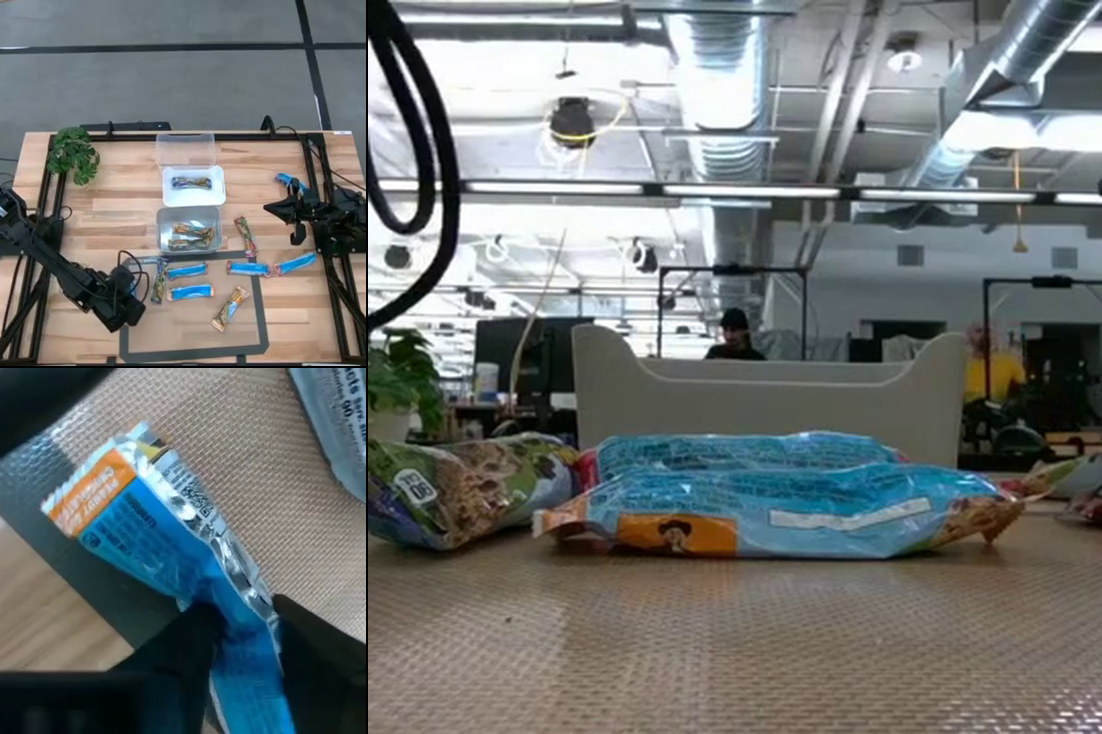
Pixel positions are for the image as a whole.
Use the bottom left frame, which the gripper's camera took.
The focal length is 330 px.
- I'm trying to aim at the blue bar at 154,541 — tell me the sideways and up/down shift.
- 26 mm to the left and 30 mm up
